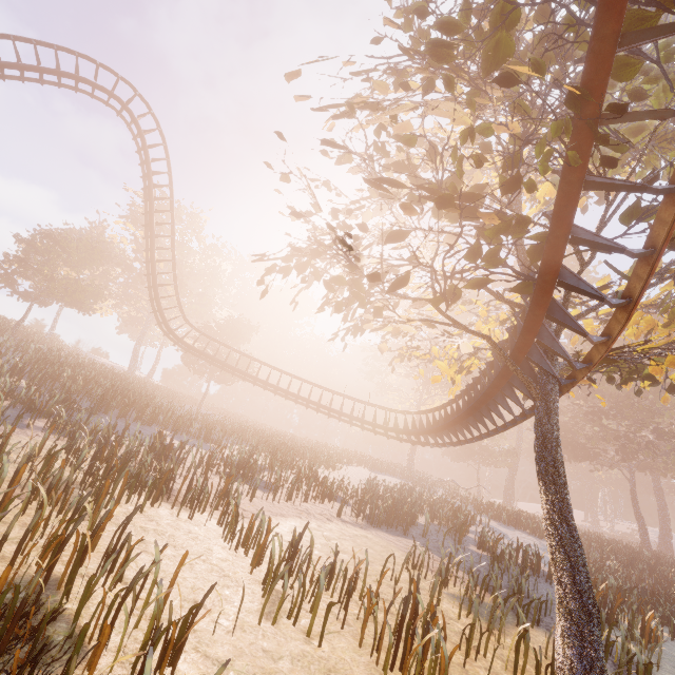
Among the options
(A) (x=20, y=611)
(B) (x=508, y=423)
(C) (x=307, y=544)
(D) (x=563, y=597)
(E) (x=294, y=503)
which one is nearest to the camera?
(A) (x=20, y=611)

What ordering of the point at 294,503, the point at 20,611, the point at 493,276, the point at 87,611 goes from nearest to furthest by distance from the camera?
the point at 20,611
the point at 87,611
the point at 294,503
the point at 493,276

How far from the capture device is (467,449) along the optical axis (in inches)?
1854

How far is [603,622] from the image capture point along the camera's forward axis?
9.79 m

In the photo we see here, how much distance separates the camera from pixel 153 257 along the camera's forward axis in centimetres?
2406

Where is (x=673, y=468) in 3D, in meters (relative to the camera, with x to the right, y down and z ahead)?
(40.71, 15.92, 40.91)

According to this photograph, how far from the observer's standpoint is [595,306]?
9086mm

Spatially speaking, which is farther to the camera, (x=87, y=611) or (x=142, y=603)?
(x=142, y=603)

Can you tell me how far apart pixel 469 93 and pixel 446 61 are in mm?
1916

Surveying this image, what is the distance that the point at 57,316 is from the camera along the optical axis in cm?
4494

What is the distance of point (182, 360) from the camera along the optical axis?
3847 centimetres

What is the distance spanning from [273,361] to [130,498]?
195 feet

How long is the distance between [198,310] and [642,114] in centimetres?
4593

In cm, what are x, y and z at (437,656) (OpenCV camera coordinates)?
(168, 537, 568)

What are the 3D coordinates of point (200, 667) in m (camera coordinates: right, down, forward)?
(-1.83, 4.41, 4.52)

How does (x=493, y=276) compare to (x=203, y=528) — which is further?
(x=493, y=276)

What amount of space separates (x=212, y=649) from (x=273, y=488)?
994 cm

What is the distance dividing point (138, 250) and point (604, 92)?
44590mm

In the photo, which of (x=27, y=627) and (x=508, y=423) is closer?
(x=27, y=627)

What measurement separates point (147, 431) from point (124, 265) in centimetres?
3179

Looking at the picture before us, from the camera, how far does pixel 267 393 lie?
66.2 m

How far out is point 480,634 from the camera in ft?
23.4

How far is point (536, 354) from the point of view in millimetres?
8672
